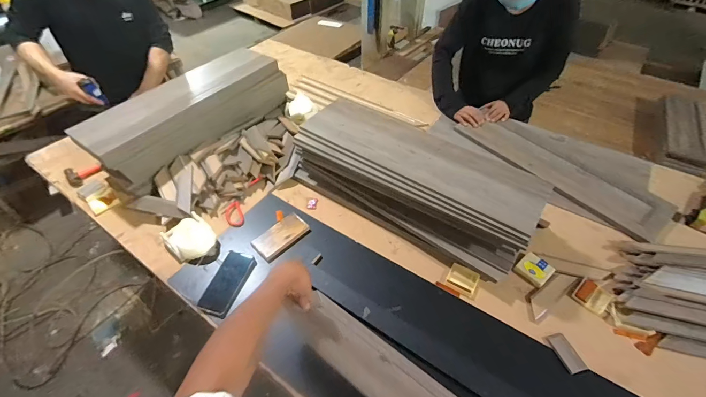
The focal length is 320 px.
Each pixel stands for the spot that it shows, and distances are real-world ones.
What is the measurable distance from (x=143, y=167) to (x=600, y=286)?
130.1 centimetres

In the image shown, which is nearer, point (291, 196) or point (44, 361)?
point (291, 196)

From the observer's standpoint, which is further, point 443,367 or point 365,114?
point 365,114

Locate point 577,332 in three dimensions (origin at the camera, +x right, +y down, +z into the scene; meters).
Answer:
(0.507, 0.302, 0.718)

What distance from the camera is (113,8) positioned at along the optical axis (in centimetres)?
120.9

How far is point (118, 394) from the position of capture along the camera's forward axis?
136.0 centimetres

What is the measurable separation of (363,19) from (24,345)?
2.812 meters

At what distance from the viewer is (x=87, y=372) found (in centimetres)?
140.3

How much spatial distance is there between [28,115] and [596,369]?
247.5cm

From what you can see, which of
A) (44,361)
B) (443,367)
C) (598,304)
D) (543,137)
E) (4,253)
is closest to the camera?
(443,367)

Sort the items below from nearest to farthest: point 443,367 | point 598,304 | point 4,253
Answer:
point 443,367, point 598,304, point 4,253

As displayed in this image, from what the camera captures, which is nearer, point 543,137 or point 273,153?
point 273,153

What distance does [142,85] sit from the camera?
4.407 ft

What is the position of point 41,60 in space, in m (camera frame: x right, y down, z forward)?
(-1.099, -0.488, 1.125)

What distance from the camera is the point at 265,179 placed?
3.376ft

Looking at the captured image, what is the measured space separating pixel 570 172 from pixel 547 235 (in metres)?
0.265

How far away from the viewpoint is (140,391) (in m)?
1.361

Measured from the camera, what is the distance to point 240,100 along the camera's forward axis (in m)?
1.137

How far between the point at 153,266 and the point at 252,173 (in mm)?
372

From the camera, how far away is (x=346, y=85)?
1.444 metres

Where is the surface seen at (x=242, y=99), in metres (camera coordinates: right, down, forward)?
(-0.398, -0.355, 1.141)

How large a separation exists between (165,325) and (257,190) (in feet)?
3.163

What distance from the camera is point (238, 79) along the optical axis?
3.609 feet
